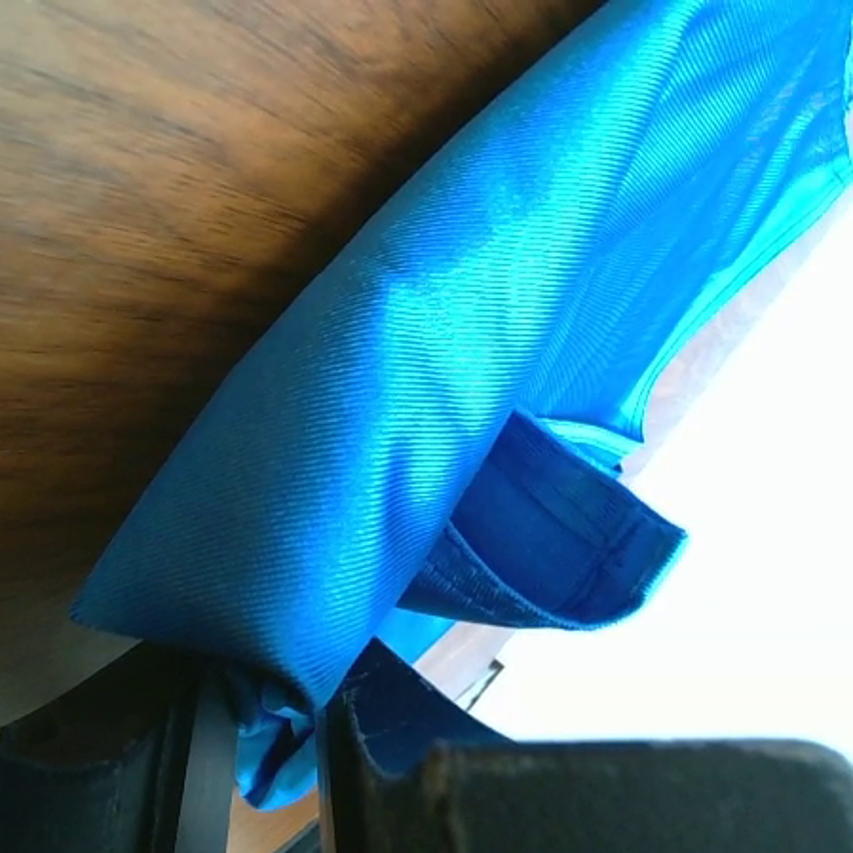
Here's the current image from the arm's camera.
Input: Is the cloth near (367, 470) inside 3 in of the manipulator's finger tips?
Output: Yes
